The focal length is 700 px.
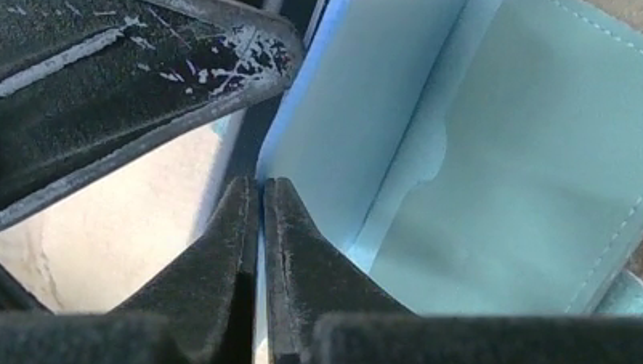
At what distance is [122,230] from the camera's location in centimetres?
35.5

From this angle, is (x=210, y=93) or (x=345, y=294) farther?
(x=210, y=93)

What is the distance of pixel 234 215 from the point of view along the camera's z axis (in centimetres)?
11.6

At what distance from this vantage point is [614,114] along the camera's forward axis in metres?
0.157

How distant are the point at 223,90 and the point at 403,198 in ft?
0.255

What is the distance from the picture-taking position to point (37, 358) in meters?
0.033

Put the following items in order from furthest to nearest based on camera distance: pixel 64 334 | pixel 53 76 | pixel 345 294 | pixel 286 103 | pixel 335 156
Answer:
pixel 335 156 > pixel 286 103 > pixel 53 76 > pixel 345 294 > pixel 64 334

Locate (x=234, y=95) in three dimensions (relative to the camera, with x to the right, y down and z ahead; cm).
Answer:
(-1.7, -1.7, 13.3)

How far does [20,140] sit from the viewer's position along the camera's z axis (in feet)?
0.430

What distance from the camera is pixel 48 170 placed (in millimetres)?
132

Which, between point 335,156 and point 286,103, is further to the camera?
point 335,156

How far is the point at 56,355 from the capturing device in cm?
3.3

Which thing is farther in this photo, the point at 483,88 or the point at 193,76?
the point at 483,88

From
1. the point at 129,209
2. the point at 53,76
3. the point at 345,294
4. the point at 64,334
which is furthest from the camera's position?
the point at 129,209

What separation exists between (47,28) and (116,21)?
13 millimetres

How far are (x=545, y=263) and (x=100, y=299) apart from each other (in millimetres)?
284

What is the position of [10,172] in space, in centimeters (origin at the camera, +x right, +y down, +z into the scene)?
(-6.1, -0.2, 13.2)

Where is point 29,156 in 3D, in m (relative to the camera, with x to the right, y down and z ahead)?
(-0.057, -0.005, 0.132)

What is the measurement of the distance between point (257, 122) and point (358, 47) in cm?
2.8

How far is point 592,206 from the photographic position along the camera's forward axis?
0.540 ft

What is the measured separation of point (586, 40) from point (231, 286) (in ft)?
0.359

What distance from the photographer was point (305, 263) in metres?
0.096

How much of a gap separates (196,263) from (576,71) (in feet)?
0.347
